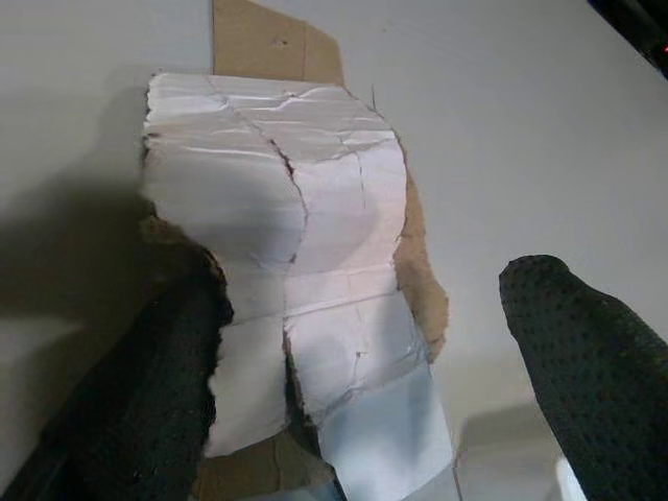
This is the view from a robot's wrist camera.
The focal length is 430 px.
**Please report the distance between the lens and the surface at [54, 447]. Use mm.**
approximately 54mm

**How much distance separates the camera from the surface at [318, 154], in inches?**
approximately 4.0in

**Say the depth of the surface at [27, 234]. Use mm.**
approximately 89mm

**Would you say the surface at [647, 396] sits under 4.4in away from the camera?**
yes

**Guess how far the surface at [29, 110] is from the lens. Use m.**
approximately 0.097m

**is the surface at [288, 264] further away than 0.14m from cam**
no

